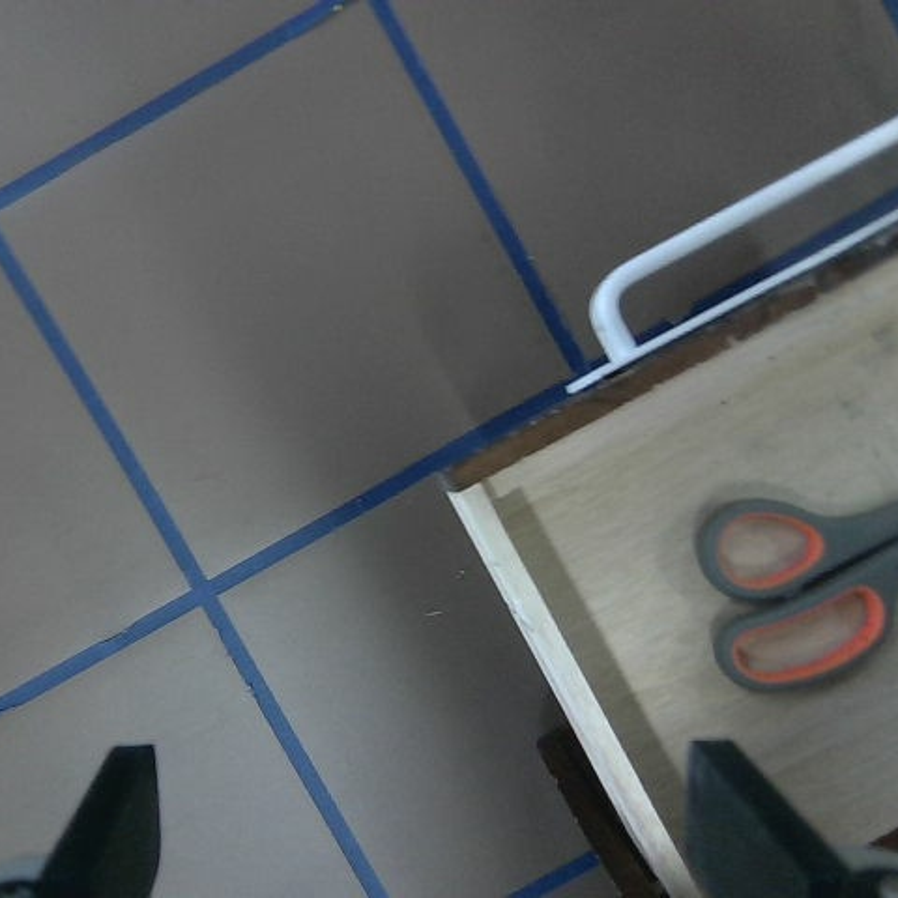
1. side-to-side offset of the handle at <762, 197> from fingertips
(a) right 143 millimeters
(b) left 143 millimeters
a
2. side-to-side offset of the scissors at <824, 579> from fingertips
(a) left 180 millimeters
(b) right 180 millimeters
b
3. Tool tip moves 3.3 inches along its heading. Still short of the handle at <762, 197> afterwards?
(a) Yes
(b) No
a
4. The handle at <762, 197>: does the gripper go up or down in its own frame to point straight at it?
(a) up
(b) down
a
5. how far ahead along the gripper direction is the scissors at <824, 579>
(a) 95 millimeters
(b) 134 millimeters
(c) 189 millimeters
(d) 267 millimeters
c
